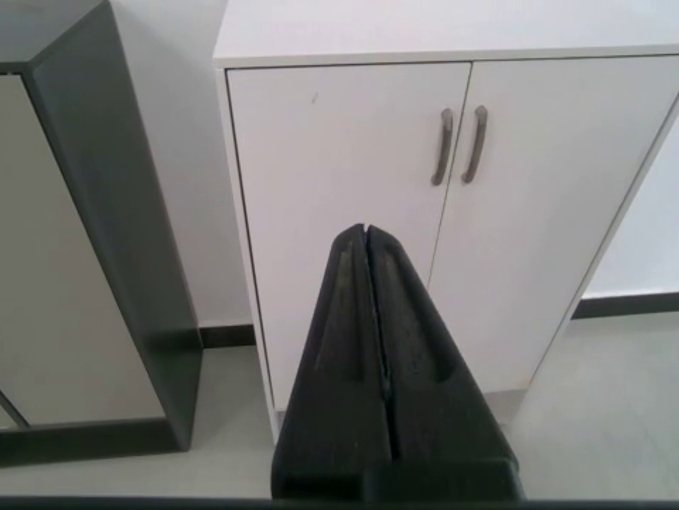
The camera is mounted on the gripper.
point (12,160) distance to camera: 0.48 m
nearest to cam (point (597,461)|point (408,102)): point (408,102)
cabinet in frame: yes
